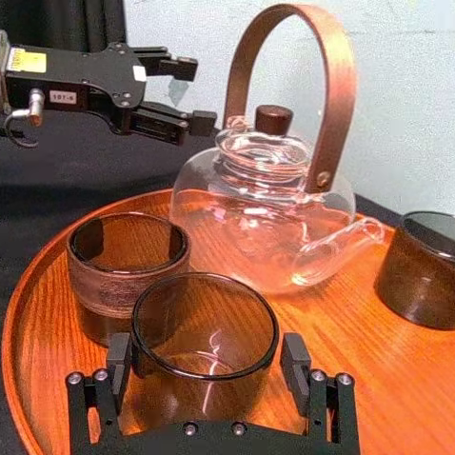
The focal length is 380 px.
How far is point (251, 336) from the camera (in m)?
0.18
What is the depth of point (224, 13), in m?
0.59
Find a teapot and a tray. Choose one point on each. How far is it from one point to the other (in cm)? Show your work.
Teapot: at (264, 207), depth ~ 24.8 cm
Tray: at (425, 381), depth ~ 22.0 cm
Difference in the image plane ~ 13.8 cm
Depth difference = 24.8 - 22.0 = 2.8 cm
Straight-line distance = sqrt(difference in the image plane**2 + depth difference**2) = sqrt(13.8**2 + 2.8**2) = 14.1 cm
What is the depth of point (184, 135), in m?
0.27
